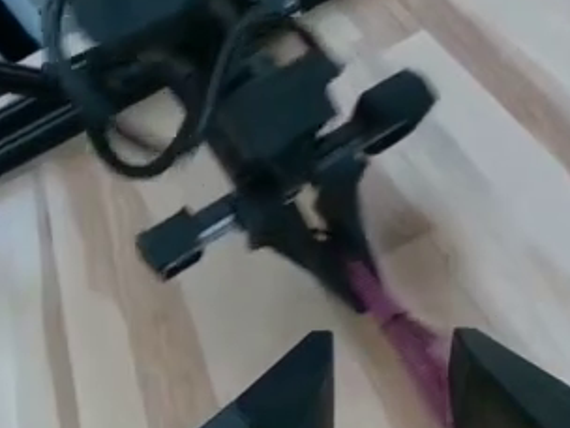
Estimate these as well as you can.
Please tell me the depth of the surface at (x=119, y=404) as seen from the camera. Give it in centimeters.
39.1 cm
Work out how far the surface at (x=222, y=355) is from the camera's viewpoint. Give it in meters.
0.386 m
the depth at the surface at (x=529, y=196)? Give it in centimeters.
37.7 cm
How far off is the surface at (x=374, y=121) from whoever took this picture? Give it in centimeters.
33.6 cm
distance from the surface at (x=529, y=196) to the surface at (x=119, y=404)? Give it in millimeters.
293 mm
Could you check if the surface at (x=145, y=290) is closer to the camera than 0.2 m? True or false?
false
